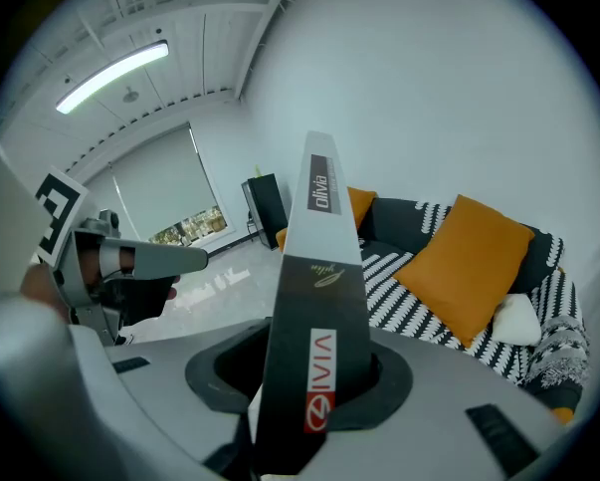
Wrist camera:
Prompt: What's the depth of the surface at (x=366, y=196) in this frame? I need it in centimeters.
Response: 98.1 centimeters.

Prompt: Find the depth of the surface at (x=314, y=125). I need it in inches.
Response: 46.9 inches.

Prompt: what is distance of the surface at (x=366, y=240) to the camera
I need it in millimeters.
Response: 1040 millimeters.

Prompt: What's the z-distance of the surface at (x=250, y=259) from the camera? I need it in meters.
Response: 2.174 meters.

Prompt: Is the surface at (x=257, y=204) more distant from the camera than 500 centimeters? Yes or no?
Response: No.

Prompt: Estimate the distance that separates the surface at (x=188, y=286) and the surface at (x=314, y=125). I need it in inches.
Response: 102.9 inches.

